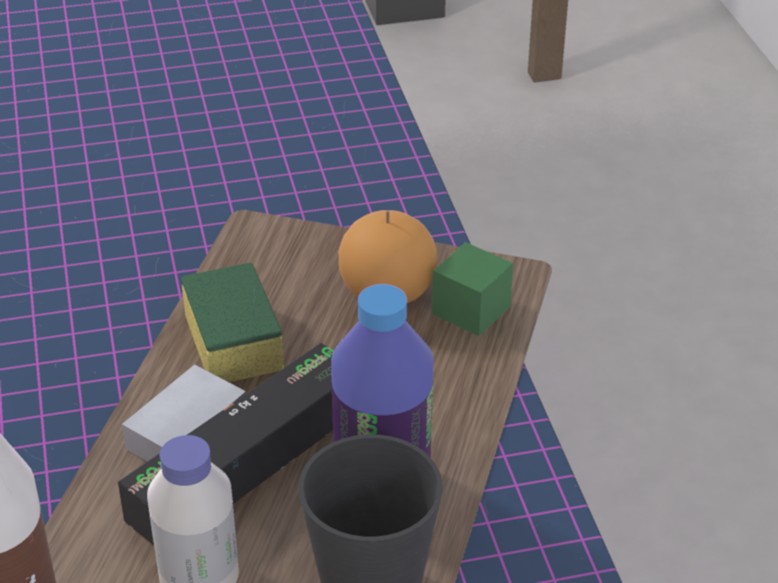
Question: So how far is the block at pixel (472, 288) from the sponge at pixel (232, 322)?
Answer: 180 mm

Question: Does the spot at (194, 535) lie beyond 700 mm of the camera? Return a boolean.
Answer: True

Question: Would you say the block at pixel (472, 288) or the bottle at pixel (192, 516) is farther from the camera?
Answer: The block

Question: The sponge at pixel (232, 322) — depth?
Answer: 1122 mm

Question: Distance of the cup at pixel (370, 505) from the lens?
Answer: 976 mm

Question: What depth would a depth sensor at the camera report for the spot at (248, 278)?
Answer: 1161 mm

